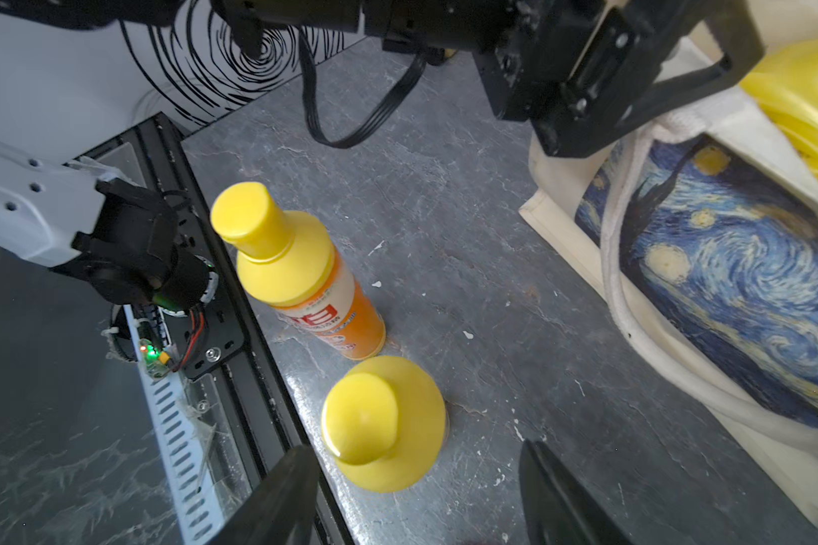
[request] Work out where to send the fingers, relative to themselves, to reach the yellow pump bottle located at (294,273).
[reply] 66 mm to the left, 6 mm up, 94 mm forward
